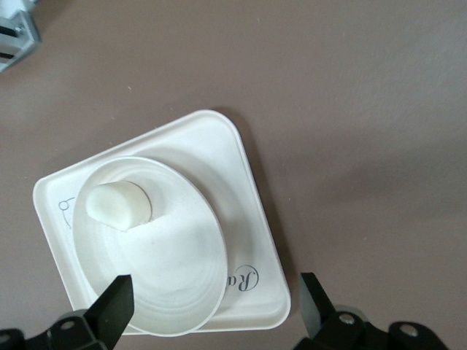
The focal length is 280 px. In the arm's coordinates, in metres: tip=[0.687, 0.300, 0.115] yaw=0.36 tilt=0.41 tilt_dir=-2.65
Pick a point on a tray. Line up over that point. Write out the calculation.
Tray: at (248, 211)
Going straight down, the gripper lands at: (270, 219)
Gap right in the picture ≈ -0.022 m
Gap up in the picture ≈ 0.007 m
Picture right, in the arm's axes = (cos(yaw), sin(yaw)) = (cos(0.36), sin(0.36)) = (0.936, 0.352)
Picture up, in the arm's axes = (-sin(yaw), cos(yaw)) = (-0.352, 0.936)
Move = gap right · picture right + gap up · picture up = -0.022 · (0.936, 0.352) + 0.007 · (-0.352, 0.936) = (-0.023, -0.001) m
Goal = tip + move = (0.687, 0.300) + (-0.023, -0.001) = (0.664, 0.299) m
Distance to move = √((-0.023)² + (-0.001)²) = 0.023 m
Already lined up (within 0.02 m)? 0.023 ≥ 0.02, so no
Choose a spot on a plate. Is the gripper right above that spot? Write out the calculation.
Plate: at (160, 254)
Going straight down, the gripper lands at: (270, 219)
Gap right in the picture ≈ -0.129 m
Gap up in the picture ≈ -0.055 m
Picture right, in the arm's axes = (cos(yaw), sin(yaw)) = (cos(0.36), sin(0.36)) = (0.936, 0.352)
Picture up, in the arm's axes = (-sin(yaw), cos(yaw)) = (-0.352, 0.936)
Move = gap right · picture right + gap up · picture up = -0.129 · (0.936, 0.352) + (-0.055) · (-0.352, 0.936) = (-0.101, -0.097) m
Goal = tip + move = (0.687, 0.300) + (-0.101, -0.097) = (0.586, 0.203) m
Distance to move = √((-0.101)² + (-0.097)²) = 0.140 m
Lined up (within 0.02 m)? 0.140 ≥ 0.02, so no
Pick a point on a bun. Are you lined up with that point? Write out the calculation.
Bun: at (118, 203)
Going straight down, the gripper lands at: (270, 219)
Gap right in the picture ≈ -0.152 m
Gap up in the picture ≈ 0.011 m
Picture right, in the arm's axes = (cos(yaw), sin(yaw)) = (cos(0.36), sin(0.36)) = (0.936, 0.352)
Picture up, in the arm's axes = (-sin(yaw), cos(yaw)) = (-0.352, 0.936)
Move = gap right · picture right + gap up · picture up = -0.152 · (0.936, 0.352) + 0.011 · (-0.352, 0.936) = (-0.146, -0.043) m
Goal = tip + move = (0.687, 0.300) + (-0.146, -0.043) = (0.541, 0.257) m
Distance to move = √((-0.146)² + (-0.043)²) = 0.152 m
Lined up (within 0.02 m)? 0.152 ≥ 0.02, so no
